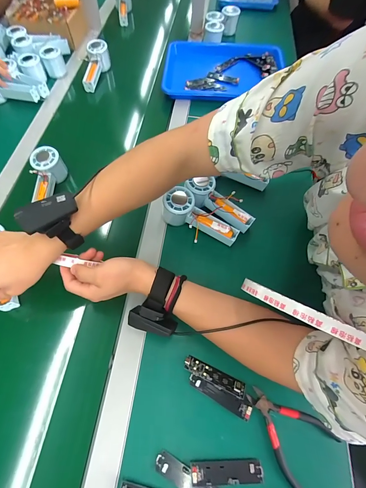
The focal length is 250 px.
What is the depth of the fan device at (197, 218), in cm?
46.4
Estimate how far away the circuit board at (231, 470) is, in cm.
32.1
